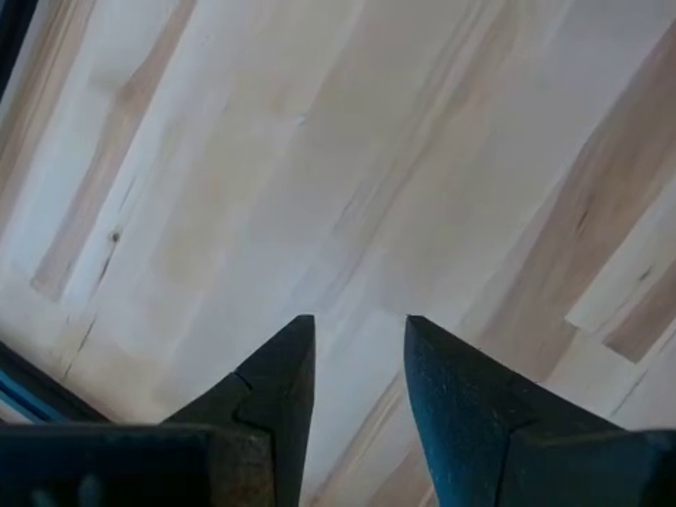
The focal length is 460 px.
Is point (21, 251) or is point (613, 327) the farther one from the camera? Answer: point (21, 251)
Need depth of point (137, 51) from the camera. I need it in m. Leave out the unit. Answer: 0.269
How far away does point (169, 317) sit from the point where this was shot in m? Leave out the unit. Answer: 0.289
is point (435, 458) behind point (444, 183) depth-wise
(yes/no) Answer: No.
please estimate depth for point (516, 196)
I need it in m. Leave out the unit. Answer: 0.245
If you stretched a string from point (613, 327) straight to point (516, 196), how long would it be in m? Leave out the unit. Answer: 0.087
